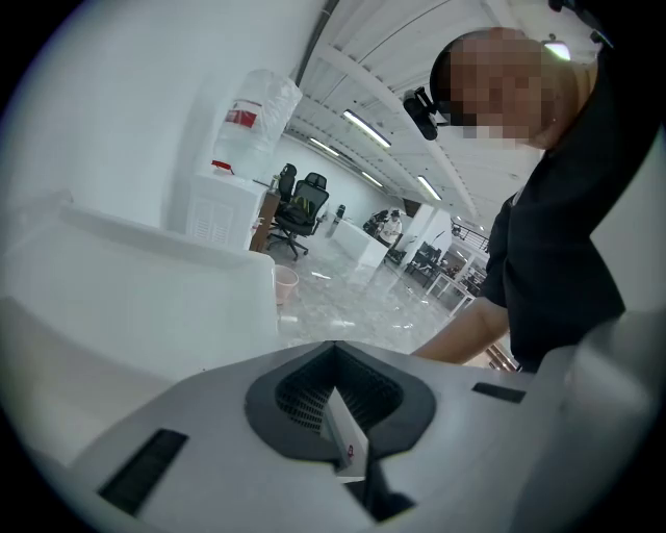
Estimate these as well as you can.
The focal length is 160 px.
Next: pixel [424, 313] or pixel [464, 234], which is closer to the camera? pixel [424, 313]
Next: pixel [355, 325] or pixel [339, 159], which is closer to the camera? pixel [355, 325]
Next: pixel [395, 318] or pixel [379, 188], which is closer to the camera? pixel [395, 318]
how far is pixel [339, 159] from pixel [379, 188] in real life 1.88 m
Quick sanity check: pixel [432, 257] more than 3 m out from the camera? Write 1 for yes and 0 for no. 1
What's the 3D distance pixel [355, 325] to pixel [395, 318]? 0.93 m
